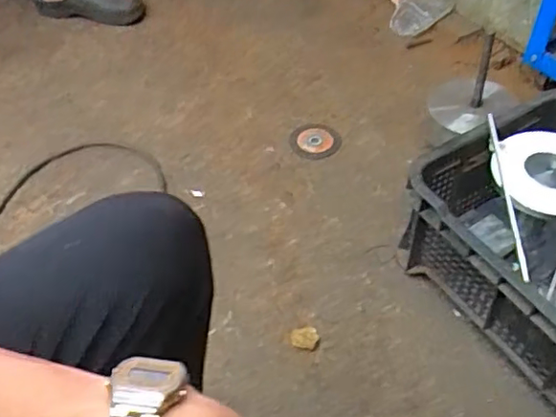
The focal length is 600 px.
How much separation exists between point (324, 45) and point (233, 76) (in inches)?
9.89

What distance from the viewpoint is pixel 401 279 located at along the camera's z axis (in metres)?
0.941

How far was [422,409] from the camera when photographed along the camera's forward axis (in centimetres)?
79.8

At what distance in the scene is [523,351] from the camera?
2.598 ft

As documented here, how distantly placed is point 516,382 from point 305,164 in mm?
515

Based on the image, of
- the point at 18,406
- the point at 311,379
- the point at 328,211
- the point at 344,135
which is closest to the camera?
the point at 18,406

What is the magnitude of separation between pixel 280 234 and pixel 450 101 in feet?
1.309

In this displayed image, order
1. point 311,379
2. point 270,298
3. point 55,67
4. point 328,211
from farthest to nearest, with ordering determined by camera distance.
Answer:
point 55,67 → point 328,211 → point 270,298 → point 311,379

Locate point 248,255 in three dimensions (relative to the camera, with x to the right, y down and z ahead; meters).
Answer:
(-0.049, 0.078, 0.987)

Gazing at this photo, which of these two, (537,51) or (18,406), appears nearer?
(18,406)

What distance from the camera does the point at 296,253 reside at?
3.245ft

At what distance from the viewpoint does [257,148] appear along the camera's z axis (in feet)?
3.757

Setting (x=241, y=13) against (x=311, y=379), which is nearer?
(x=311, y=379)

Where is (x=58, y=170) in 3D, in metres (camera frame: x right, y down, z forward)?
(-0.404, -0.070, 1.112)

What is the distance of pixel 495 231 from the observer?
2.820ft

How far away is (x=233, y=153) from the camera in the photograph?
1.132m

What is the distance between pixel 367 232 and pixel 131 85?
65.4 cm

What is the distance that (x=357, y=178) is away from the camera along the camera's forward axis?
109.1cm

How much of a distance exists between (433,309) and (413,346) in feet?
0.234

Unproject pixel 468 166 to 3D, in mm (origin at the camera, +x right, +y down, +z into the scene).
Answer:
(286, -62, 891)

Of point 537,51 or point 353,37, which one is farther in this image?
point 353,37

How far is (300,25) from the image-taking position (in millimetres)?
1419

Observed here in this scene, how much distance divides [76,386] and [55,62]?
126.0 centimetres
